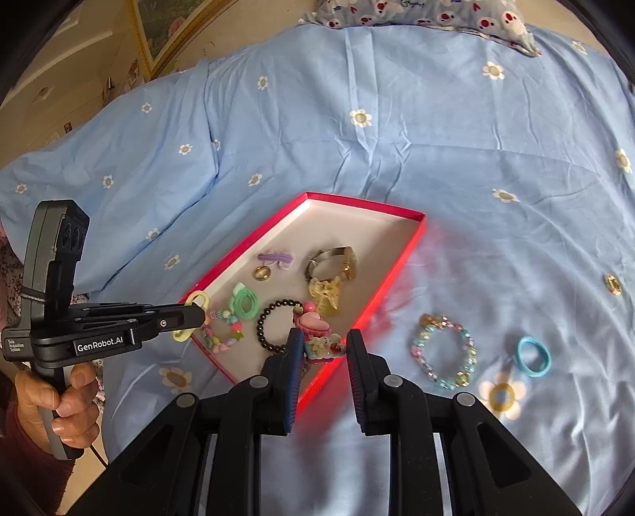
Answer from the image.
Prompt: distance from camera to the spot at 381,189 (centimetres)? Number only.
Response: 40.2

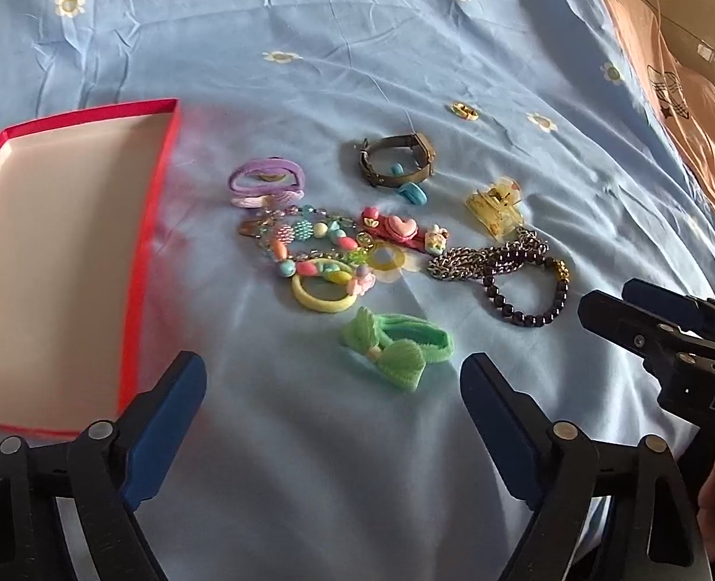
Prompt: distance from camera to the spot at 166,229 (centimetres)? Number only.
Response: 20.9

